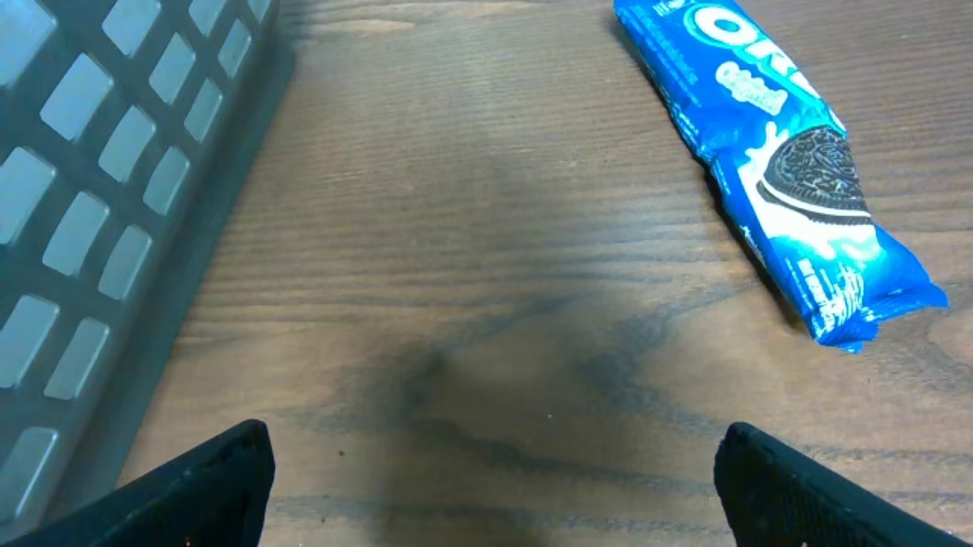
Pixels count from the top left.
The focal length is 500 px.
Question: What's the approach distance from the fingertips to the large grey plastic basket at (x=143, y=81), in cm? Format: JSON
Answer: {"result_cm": 11.0}

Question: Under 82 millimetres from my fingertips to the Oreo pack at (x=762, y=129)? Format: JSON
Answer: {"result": false}

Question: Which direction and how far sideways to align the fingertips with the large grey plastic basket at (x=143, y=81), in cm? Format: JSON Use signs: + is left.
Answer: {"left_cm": 12.0}

